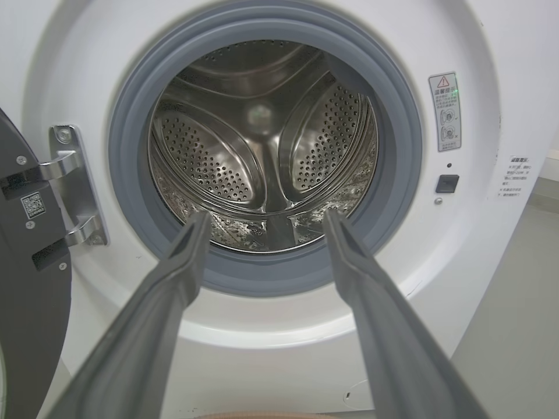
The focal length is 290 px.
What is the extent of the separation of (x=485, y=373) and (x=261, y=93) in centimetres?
80.1

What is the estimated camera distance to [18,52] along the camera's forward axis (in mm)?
232

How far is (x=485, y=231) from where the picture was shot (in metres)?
0.36

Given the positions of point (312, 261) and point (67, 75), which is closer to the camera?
point (67, 75)

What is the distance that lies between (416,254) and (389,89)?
0.22 metres

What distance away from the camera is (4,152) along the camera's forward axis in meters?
0.22

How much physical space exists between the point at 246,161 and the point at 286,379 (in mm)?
472

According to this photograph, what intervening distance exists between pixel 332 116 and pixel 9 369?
2.230 feet

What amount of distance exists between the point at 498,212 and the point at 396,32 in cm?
24.2

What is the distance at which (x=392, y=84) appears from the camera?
28.4 centimetres

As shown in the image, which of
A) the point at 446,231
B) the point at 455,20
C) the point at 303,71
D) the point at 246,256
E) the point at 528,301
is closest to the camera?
the point at 455,20

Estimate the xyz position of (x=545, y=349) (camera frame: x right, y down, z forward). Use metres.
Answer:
(0.635, 0.336, 0.680)

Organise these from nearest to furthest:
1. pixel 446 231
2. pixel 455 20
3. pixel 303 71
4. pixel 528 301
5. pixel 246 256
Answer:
pixel 455 20
pixel 446 231
pixel 246 256
pixel 303 71
pixel 528 301

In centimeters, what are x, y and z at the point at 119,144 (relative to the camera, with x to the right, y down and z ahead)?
(-16.8, -6.8, 29.4)

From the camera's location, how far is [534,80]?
0.27 metres

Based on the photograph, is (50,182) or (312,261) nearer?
(50,182)

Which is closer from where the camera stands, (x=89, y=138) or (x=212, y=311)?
(x=89, y=138)

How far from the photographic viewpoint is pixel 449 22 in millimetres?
256

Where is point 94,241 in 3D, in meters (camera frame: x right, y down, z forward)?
(-0.225, 0.039, 0.343)

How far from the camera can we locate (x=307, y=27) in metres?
0.25

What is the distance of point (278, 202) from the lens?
776 millimetres

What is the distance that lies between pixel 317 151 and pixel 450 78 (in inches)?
17.47

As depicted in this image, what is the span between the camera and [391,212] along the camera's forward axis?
35.8 centimetres
